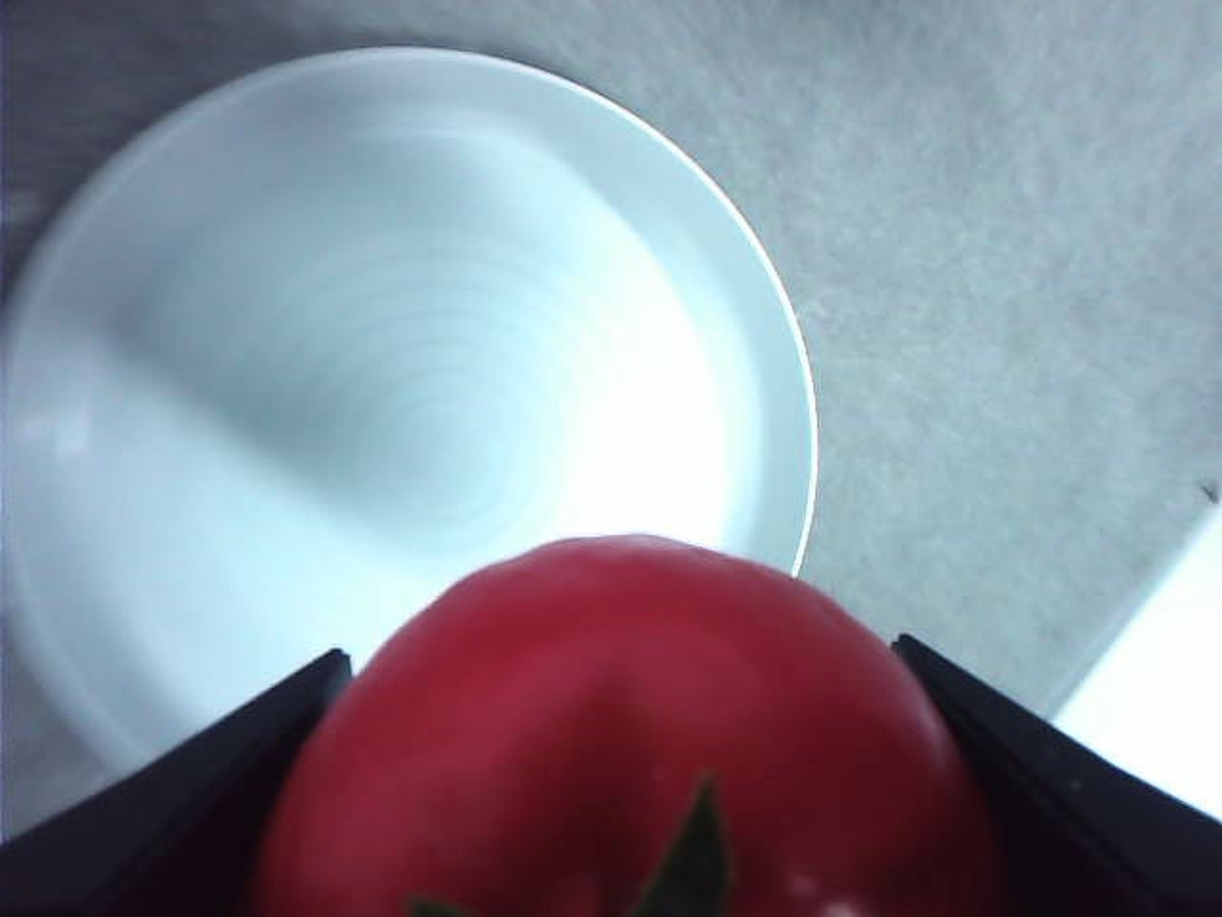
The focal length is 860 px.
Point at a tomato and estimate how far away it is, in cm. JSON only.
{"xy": [506, 768], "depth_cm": 7.5}
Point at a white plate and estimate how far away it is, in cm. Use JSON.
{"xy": [401, 316], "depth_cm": 21.2}
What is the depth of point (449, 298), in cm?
21.4
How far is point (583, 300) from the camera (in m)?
0.220
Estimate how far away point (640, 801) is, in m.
0.074
